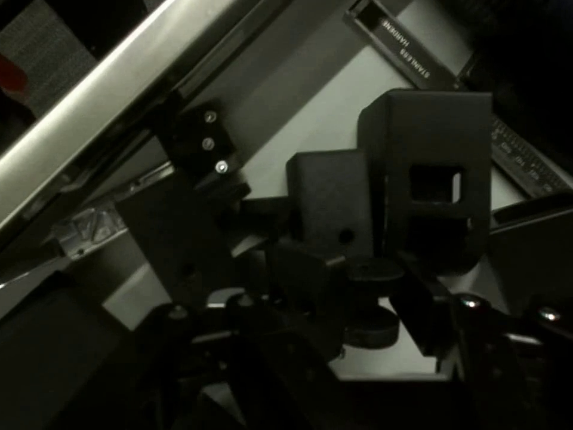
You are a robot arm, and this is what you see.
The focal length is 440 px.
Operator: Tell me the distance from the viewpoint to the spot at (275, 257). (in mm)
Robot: 158 mm
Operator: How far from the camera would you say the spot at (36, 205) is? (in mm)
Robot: 150 mm
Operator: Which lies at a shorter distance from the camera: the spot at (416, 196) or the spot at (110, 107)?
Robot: the spot at (110, 107)
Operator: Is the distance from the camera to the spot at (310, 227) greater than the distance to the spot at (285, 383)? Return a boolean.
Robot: true
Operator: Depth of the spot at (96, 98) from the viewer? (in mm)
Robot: 144 mm
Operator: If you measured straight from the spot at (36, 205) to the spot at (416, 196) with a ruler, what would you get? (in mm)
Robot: 149 mm
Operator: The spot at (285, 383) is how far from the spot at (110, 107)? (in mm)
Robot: 110 mm
